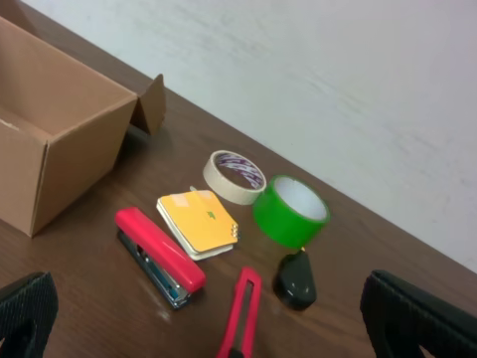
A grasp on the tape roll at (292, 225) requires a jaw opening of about 8.0 centimeters.
